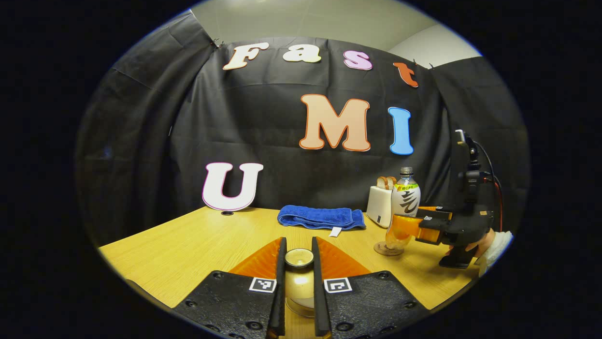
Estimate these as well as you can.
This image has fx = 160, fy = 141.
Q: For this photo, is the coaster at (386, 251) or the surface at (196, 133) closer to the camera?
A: The coaster at (386, 251)
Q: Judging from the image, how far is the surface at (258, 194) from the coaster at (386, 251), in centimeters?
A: About 62 centimeters
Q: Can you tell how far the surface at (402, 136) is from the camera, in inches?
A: About 27 inches
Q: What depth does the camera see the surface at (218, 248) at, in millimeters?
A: About 294 millimeters
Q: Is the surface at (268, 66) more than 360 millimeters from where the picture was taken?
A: Yes
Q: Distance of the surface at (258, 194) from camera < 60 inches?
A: Yes
